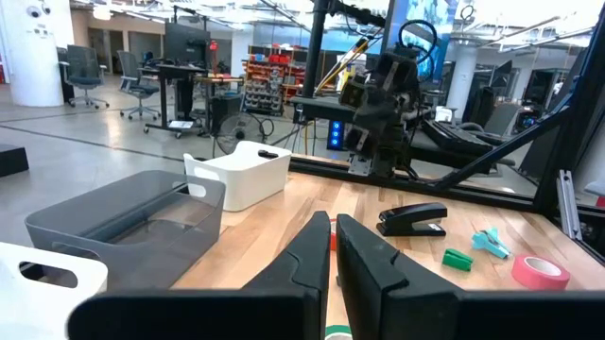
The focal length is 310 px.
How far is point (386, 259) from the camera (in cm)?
7.1
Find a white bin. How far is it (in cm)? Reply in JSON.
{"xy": [252, 175], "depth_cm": 58.3}
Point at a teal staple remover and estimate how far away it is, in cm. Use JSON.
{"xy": [486, 241], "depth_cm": 51.9}
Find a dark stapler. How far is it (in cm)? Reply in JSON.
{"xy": [406, 221], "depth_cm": 52.9}
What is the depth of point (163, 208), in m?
0.51
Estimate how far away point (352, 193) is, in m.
0.72
